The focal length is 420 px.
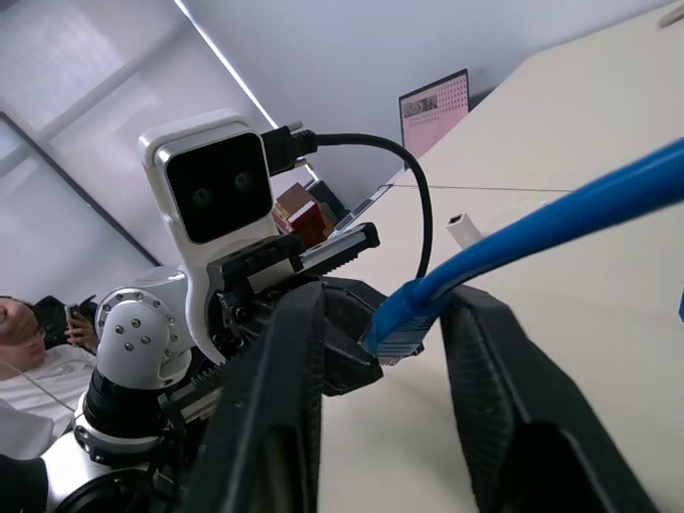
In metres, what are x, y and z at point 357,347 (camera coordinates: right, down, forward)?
(0.006, 0.028, 0.130)

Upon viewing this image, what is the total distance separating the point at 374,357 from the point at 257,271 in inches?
3.11

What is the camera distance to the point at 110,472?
0.277 m

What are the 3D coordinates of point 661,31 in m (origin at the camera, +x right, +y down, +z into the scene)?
(0.387, -0.268, 0.498)

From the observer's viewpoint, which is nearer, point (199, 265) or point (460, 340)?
point (460, 340)

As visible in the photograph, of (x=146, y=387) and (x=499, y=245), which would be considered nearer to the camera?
(x=499, y=245)

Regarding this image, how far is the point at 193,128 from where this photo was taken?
0.539ft

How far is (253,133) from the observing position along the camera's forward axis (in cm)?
17.0

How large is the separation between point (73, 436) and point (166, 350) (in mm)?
107

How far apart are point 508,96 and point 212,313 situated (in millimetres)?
658

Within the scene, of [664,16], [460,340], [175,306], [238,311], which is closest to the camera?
[460,340]

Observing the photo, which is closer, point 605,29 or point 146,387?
point 146,387

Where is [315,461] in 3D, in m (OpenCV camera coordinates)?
(-0.003, 0.033, 0.068)

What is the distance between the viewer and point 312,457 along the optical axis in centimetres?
6.3

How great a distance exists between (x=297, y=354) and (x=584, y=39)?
0.781 metres

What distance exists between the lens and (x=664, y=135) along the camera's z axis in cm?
34.7

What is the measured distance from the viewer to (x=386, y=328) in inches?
3.76

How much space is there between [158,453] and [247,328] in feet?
0.621

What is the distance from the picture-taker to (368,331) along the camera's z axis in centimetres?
10.5

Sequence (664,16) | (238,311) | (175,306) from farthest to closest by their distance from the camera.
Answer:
(664,16)
(175,306)
(238,311)

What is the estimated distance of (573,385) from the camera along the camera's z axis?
62 millimetres

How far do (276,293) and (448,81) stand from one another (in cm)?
86.1

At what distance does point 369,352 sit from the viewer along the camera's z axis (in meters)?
0.109
